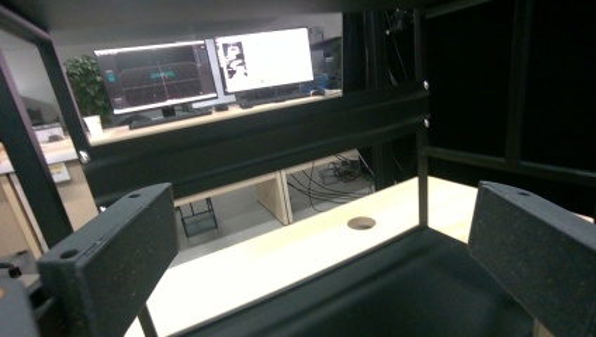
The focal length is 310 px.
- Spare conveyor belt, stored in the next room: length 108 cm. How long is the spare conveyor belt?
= 108 cm
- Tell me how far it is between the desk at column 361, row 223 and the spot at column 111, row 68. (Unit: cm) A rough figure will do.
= 197
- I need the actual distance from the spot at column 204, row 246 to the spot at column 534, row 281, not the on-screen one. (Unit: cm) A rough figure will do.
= 193
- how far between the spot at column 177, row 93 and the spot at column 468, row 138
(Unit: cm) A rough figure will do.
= 174
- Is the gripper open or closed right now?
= Open, jaws wide apart
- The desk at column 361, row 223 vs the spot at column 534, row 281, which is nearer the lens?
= spot at column 534, row 281
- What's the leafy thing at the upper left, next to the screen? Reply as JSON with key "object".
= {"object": "plant"}
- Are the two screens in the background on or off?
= Both screens are on.
